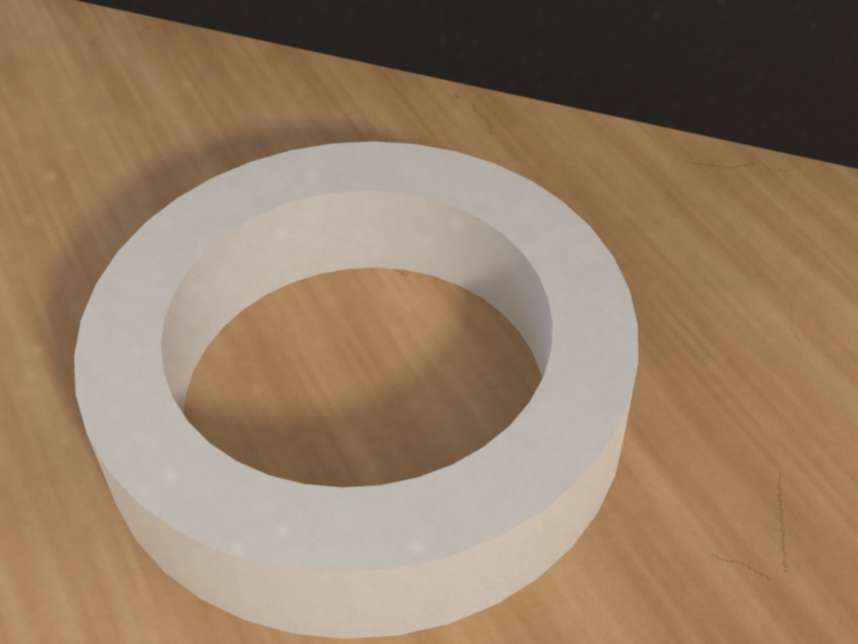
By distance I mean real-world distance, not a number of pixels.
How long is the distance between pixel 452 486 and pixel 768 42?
0.462ft

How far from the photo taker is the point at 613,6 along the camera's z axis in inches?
10.89

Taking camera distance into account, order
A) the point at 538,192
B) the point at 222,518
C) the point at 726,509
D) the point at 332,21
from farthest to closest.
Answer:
the point at 332,21 > the point at 538,192 > the point at 726,509 > the point at 222,518

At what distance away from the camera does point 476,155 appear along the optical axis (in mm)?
291

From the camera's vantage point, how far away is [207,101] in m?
0.307

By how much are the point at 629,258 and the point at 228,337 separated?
9.4 cm

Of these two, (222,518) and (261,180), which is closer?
(222,518)

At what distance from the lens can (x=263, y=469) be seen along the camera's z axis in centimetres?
22.9

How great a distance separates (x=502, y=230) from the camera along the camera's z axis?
238mm

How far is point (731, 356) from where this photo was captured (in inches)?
9.68

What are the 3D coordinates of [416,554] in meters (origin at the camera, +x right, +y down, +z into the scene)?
(-0.002, 0.038, 0.188)

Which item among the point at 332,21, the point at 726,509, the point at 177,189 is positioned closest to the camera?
the point at 726,509

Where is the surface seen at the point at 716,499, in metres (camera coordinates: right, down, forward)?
(0.056, 0.035, 0.222)

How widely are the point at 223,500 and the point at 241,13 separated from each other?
0.172 meters

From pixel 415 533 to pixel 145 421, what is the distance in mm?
55

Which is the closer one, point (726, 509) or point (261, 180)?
point (726, 509)

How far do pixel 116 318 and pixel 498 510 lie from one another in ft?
0.281

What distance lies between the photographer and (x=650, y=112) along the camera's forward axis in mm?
295

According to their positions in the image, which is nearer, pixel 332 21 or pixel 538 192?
pixel 538 192

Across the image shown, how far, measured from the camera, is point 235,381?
0.800 feet

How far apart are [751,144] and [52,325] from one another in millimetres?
177

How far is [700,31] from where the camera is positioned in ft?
0.897

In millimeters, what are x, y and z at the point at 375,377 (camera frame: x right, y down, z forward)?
(-12, 12, 244)
